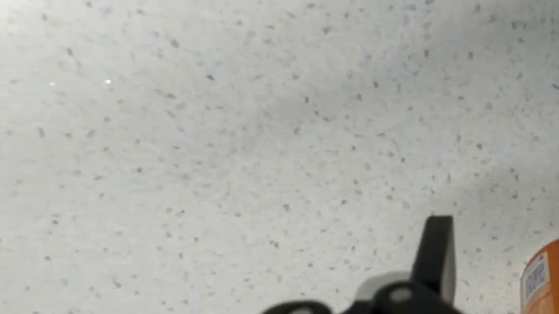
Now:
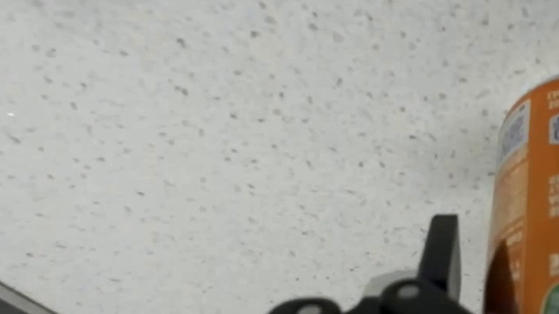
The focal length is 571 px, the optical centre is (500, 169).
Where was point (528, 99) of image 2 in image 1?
[545, 252]
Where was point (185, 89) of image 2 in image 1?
[277, 243]
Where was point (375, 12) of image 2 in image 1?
[437, 188]
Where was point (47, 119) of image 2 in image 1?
[153, 266]
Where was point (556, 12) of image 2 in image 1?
out of view
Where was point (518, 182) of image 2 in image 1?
[545, 309]
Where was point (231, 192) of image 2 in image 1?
out of view
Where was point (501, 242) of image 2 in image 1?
out of view
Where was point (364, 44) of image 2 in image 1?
[425, 210]
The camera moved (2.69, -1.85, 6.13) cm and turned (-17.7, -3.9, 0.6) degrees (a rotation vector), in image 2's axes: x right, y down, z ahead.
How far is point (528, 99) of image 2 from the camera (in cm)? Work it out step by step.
Same point in image 1: (545, 252)
Lens distortion: small
Corrected for the turn = (545, 252) rotated by (17.7, 3.9, -0.6) degrees = (585, 73)
Parallax in x = 585 - 528 = 57 px
Pixels from centre = 585 - 500 = 85 px
Depth = (focal length × move right - pixels from centre × move ahead) / parallax = (571 × 2.69 - 85 × 6.13) / 57 = (1535.99 - 521.05) / 57 = 1014.94 / 57 = 17.8 cm
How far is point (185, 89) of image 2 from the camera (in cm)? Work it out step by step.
Same point in image 1: (277, 243)
Lens distortion: small
Corrected for the turn = (277, 243) rotated by (17.7, 3.9, -0.6) degrees = (319, 67)
Parallax in x = 319 - 185 = 134 px
Pixels from centre = 319 - 500 = -181 px
Depth = (focal length × move right - pixels from centre × move ahead) / parallax = (571 × 2.69 - (-181) × 6.13) / 134 = (1535.99 - (-1109.53)) / 134 = 2645.52 / 134 = 19.7 cm
